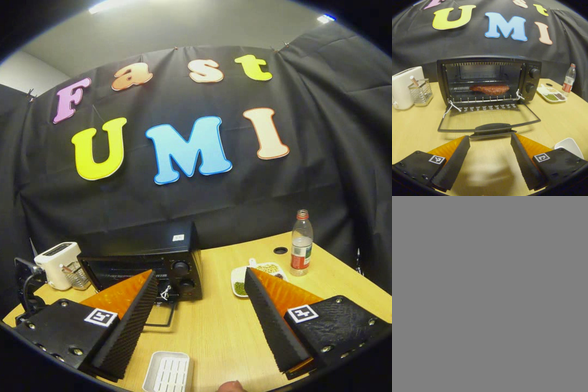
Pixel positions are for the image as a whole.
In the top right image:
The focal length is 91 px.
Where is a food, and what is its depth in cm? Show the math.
Pixel: (490, 89)
Opposite edges: (471, 90), (508, 89)
Apparent span = √((508 - 471)² + (90 - 89)²) = 37 px
Physical span ≈ 13.4 cm
Distance from the camera = focal length · physical span / apparent span = 91 · 13.4 / 37 = 33.0 cm
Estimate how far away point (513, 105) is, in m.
0.360
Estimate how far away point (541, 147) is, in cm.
8.5
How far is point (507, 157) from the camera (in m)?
0.162
